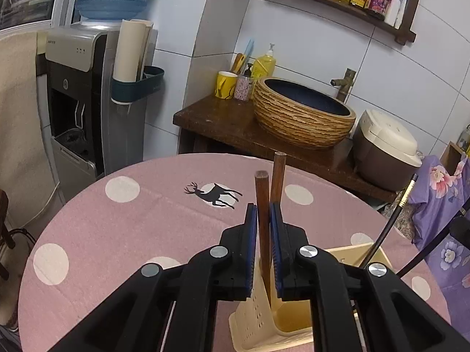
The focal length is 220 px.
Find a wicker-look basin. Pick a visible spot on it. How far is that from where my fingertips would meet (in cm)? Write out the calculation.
Where the fingertips would meet: at (263, 210), depth ≈ 13.1 cm
Wicker-look basin: at (302, 116), depth ≈ 63.2 cm
Ahead = object depth − fingertip depth = 63.2 − 13.1 = 50.1 cm
Right of the fingertips ≈ 11.3 cm
Down from the fingertips ≈ -13.9 cm
Distance = √(ahead² + right² + down²) = √(50.1² + 11.3² + (-13.9)²) = 53.2 cm
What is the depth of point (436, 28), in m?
0.714
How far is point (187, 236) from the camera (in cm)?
32.0
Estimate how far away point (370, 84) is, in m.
0.935
